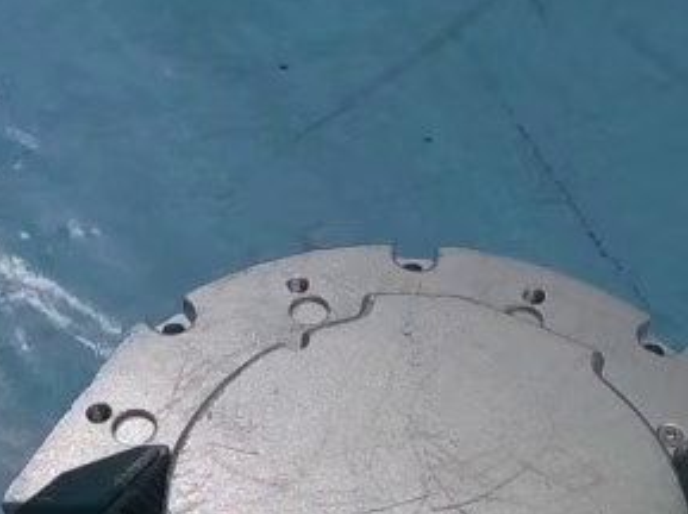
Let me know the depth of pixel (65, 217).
About 17.4 centimetres.
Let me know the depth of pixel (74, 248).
About 17.0 centimetres.
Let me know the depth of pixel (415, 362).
About 10.8 centimetres.
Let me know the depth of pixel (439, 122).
About 19.9 centimetres.
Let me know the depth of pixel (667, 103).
About 20.9 centimetres.
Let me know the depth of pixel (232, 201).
About 18.0 centimetres.
